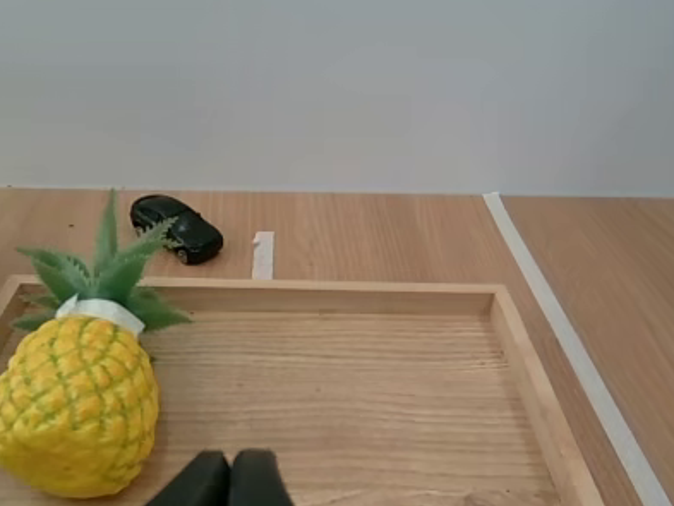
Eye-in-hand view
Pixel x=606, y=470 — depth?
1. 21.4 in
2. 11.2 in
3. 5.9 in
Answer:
2
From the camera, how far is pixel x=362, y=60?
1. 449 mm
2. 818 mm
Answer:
1
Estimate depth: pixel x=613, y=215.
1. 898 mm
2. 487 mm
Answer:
2
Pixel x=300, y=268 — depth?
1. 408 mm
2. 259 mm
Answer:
1
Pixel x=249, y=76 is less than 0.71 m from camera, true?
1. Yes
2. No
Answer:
1
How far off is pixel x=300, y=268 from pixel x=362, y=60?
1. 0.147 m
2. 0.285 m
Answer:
1
